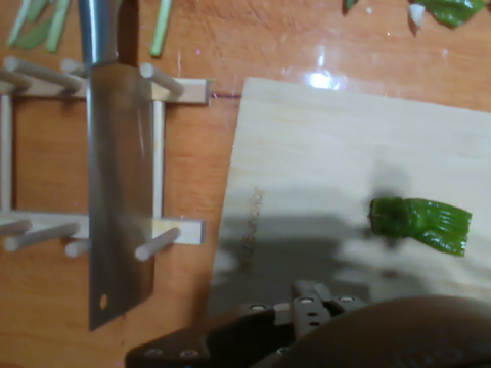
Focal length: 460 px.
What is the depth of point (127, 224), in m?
0.344
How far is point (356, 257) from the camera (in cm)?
36.5
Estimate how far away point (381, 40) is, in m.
0.370
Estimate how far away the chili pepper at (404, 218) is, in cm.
33.9
